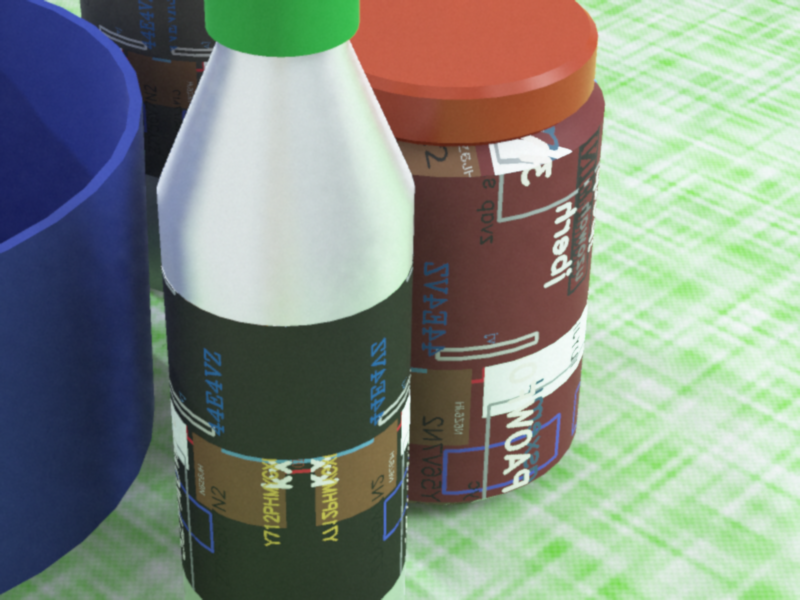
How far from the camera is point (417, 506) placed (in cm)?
47.4

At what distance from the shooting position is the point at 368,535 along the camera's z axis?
0.408 meters

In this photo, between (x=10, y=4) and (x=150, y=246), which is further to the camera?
(x=150, y=246)

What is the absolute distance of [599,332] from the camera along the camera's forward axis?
0.539 meters

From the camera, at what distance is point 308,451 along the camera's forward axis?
1.269 ft

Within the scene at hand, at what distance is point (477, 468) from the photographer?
461mm

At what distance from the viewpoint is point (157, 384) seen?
20.26 inches

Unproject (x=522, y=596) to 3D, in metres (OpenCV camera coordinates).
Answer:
(0.030, 0.072, 0.447)

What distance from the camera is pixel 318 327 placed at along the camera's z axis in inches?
14.55

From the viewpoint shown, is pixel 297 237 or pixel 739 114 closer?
pixel 297 237

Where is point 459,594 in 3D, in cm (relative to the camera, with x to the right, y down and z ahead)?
(1.4, 7.1, 44.7)

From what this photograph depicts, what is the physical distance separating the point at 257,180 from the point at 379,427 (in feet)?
0.220

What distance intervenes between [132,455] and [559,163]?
13.8 centimetres

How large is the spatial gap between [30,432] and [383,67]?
11.7 centimetres

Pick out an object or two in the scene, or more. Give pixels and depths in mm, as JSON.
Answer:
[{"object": "jar", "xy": [491, 227], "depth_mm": 421}]

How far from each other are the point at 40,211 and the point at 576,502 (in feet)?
0.588

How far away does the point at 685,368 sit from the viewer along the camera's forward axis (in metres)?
0.525
